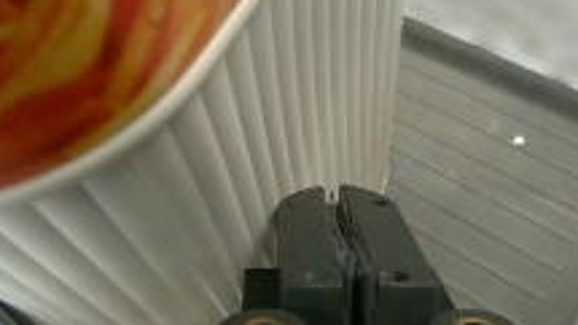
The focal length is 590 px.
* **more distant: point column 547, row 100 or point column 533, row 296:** point column 547, row 100
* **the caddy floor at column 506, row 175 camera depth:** 7.0 inches
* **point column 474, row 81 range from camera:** 7.7 inches
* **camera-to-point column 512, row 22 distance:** 7.3 inches
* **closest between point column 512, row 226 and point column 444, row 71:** point column 512, row 226
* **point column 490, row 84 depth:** 7.6 inches
